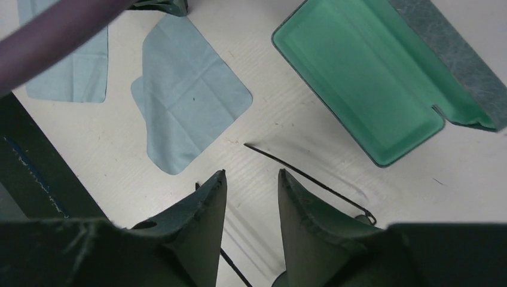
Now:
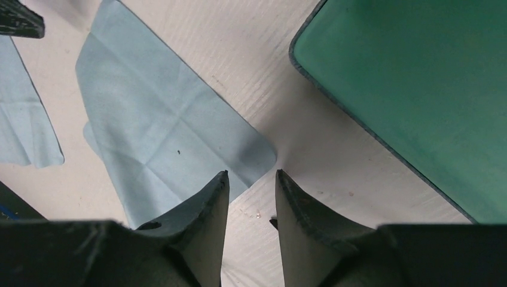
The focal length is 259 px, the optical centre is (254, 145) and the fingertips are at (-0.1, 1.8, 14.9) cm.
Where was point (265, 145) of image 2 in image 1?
[247, 92]
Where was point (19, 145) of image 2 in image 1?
[70, 85]
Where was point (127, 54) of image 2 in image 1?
[178, 38]
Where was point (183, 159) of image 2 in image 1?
[195, 104]
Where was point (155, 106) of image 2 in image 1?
[186, 68]
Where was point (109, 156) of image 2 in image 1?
[149, 99]
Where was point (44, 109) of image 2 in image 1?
[107, 61]
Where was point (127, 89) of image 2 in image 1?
[170, 58]
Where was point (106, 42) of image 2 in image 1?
[167, 30]
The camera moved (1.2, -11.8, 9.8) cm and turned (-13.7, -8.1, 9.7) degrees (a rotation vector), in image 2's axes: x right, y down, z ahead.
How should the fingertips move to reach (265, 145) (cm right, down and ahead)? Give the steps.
Same point in image 1: (247, 92)
Lens distortion: small
With the camera's turn undone = (247, 92) rotated by (13.7, 8.1, -9.7) degrees = (269, 22)
Shift in y = 22 - 145 = -123 px
Pixels from centre = 22 - 145 = -123 px
Depth = (focal length · move down - pixels from centre · move ahead) / shift = (259 · (-11.8) - (-123) · 9.8) / (-123) = (-3056.2 - (-1205.4)) / (-123) = -1850.8 / (-123) = 15.0 cm
Right of the camera = (x - centre x) · depth / focal length = (265 - 254) · 15.0 / 259 = 0.6 cm
Down from the camera = (y - centre y) · depth / focal length = (145 - 145) · 15.0 / 259 = 0.0 cm
From the fingertips = (right, down, depth) - fingertips = (0.6, 0.0, 15.0) - (-0.1, 1.8, 14.9) = (0.7, -1.8, 0.1) cm
If I closed now, would that point be between the fingertips? maybe
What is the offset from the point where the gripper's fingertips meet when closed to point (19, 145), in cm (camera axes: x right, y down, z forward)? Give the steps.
Same point in image 1: (70, 85)
Lens distortion: small
With the camera's turn undone = (70, 85) rotated by (13.7, 8.1, -9.7) degrees = (98, 53)
Shift in y = 53 - 145 = -92 px
Pixels from centre = 53 - 145 = -92 px
Depth = (focal length · move down - pixels from centre · move ahead) / shift = (259 · (-11.8) - (-92) · 9.8) / (-92) = (-3056.2 - (-901.6)) / (-92) = -2154.6 / (-92) = 23.4 cm
Right of the camera ≈ -21.5 cm
Down from the camera ≈ 0.0 cm
From the fingertips = (right, down, depth) - fingertips = (-21.5, 0.0, 23.4) - (-0.1, 1.8, 14.9) = (-21.4, -1.8, 8.5) cm
If I closed now, would that point be between the fingertips? no
